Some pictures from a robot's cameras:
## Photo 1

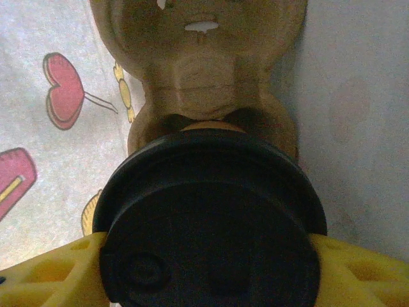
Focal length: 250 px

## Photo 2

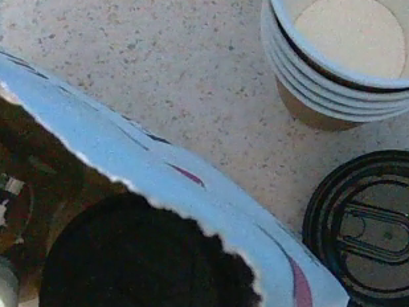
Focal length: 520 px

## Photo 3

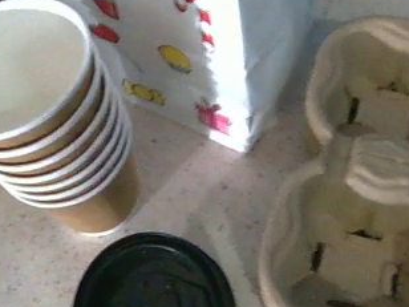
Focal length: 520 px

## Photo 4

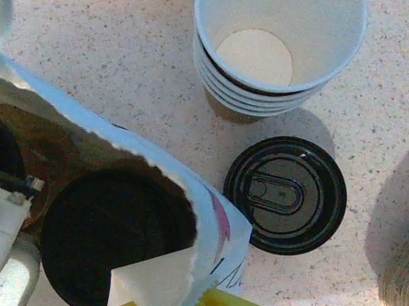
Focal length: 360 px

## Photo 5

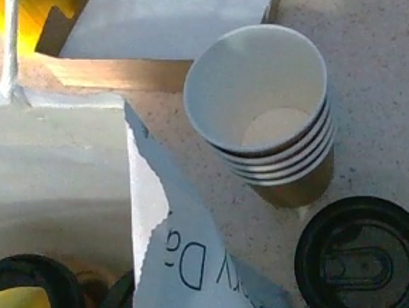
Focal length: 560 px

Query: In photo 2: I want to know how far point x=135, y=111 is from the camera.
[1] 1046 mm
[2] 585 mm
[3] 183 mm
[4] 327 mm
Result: [4] 327 mm
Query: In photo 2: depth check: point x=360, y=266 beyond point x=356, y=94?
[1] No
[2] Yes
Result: [2] Yes
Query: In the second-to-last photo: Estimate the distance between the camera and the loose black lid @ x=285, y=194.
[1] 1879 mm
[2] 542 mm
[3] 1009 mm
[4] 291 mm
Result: [4] 291 mm
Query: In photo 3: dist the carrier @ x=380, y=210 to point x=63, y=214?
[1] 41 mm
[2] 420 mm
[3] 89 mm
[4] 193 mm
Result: [4] 193 mm
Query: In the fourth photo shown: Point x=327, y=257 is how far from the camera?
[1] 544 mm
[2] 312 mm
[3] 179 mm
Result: [2] 312 mm
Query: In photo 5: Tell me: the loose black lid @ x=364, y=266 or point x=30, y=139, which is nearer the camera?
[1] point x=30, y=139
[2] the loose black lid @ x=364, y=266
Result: [1] point x=30, y=139
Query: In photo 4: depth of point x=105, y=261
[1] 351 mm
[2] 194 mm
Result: [2] 194 mm
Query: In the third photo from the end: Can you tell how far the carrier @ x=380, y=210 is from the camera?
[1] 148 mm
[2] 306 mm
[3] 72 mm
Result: [2] 306 mm
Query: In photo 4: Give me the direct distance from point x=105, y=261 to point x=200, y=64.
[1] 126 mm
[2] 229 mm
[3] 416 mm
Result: [1] 126 mm
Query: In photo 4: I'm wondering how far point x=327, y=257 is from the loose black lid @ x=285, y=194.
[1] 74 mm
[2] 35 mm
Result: [1] 74 mm
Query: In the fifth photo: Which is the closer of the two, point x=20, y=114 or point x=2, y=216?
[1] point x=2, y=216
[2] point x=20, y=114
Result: [2] point x=20, y=114
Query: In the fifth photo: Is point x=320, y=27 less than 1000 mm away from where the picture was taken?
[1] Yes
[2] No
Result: [1] Yes
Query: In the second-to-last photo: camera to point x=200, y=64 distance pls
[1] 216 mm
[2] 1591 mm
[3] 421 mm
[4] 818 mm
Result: [1] 216 mm
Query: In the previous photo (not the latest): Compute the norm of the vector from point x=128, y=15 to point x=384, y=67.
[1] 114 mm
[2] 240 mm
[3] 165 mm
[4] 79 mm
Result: [2] 240 mm
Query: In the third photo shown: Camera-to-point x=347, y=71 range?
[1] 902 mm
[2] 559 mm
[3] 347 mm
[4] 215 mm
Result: [3] 347 mm
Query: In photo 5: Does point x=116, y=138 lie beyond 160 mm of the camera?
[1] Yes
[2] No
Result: [1] Yes
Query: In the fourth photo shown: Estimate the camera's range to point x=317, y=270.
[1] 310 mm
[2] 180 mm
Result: [1] 310 mm
